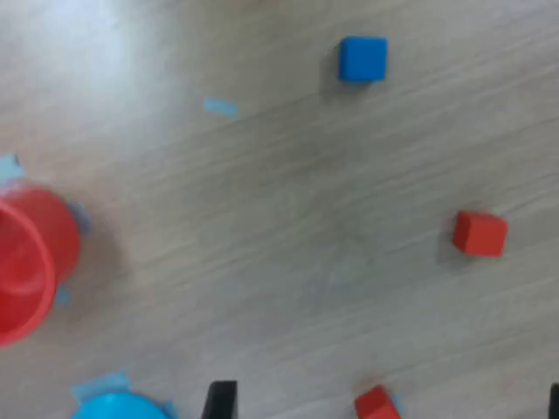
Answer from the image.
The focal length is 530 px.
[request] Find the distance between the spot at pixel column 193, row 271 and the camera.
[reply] 16 in.
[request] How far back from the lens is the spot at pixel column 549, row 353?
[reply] 17 in.
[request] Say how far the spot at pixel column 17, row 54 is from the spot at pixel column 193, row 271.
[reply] 7 in.
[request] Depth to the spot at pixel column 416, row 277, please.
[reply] 16 in.
